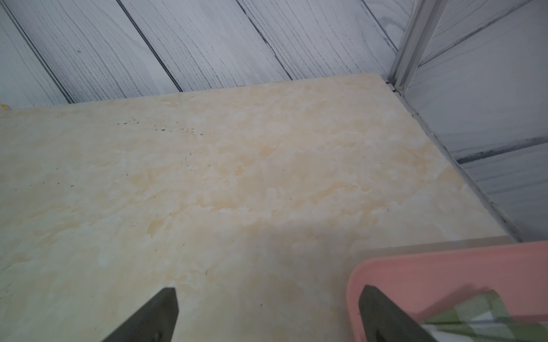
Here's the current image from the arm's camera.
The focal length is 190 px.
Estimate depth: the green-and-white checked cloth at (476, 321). 13.8 cm
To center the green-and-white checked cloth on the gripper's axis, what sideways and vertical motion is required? 14.8 cm right, 5.9 cm down
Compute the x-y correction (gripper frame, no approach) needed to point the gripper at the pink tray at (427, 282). 13.0 cm right, 5.6 cm down
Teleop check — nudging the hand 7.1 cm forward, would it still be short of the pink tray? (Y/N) N
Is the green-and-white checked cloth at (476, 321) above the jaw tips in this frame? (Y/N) N
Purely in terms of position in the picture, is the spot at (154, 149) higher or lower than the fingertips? higher
